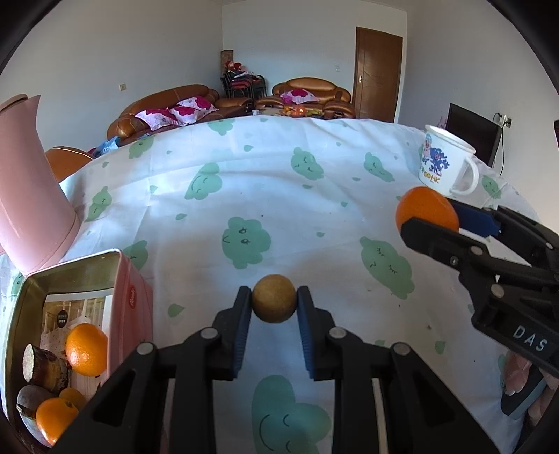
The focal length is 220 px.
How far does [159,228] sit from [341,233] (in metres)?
0.188

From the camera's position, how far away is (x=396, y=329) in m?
0.126

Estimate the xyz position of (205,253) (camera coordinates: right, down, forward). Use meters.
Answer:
(-0.059, 0.013, 0.181)

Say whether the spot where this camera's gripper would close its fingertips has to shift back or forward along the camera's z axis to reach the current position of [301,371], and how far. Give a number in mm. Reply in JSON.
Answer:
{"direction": "back", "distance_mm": 19}

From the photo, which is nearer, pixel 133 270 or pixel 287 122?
pixel 133 270

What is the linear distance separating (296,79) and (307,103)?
77.8 centimetres

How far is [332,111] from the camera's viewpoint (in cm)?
260.9

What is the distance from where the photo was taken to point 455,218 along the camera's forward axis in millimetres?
96

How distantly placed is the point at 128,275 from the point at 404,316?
198mm

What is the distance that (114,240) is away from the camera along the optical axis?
7.51 inches

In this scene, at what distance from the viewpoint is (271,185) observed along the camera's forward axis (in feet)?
0.829

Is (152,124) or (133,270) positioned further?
(152,124)

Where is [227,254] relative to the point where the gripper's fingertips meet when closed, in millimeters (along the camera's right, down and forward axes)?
(-39, -21, 49)

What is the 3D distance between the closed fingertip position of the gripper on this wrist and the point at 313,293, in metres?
0.037

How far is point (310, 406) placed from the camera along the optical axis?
0.094 m

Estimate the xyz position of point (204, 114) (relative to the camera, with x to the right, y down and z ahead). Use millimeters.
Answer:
(-872, -1566, 2255)

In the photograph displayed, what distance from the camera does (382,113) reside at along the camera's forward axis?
314.0 centimetres

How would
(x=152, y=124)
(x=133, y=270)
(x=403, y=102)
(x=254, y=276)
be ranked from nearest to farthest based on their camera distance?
(x=133, y=270)
(x=254, y=276)
(x=152, y=124)
(x=403, y=102)

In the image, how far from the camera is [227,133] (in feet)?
0.933

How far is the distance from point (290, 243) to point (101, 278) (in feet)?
0.550

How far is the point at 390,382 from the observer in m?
0.055

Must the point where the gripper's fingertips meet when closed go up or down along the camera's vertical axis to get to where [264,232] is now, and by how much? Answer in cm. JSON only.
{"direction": "up", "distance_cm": 4.1}

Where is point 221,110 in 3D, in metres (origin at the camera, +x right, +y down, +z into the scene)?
(-0.724, -1.785, 2.512)

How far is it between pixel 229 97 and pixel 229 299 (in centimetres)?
402.2

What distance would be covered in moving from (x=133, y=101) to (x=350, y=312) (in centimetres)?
304.9

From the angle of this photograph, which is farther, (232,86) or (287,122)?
(232,86)

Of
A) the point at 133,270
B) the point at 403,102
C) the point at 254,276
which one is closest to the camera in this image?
the point at 133,270
